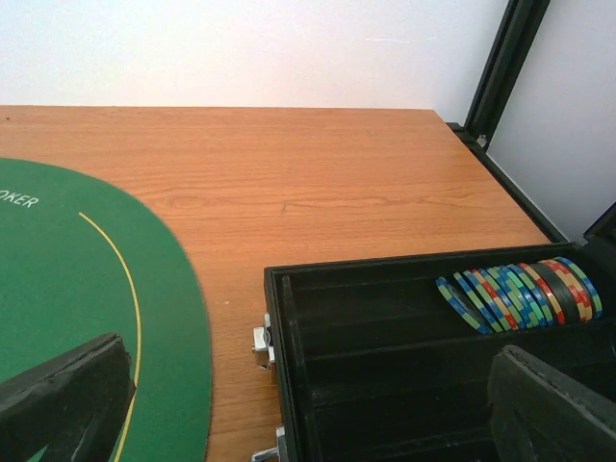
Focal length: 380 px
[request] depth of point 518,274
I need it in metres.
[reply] 0.208 metres or so.
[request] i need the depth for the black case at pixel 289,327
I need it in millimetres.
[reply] Maybe 172 millimetres.
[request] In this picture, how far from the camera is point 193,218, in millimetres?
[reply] About 288 millimetres.
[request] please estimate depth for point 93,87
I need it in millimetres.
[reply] Roughly 416 millimetres from the viewpoint.
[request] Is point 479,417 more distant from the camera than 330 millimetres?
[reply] No.
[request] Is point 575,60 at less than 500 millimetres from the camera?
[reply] Yes.
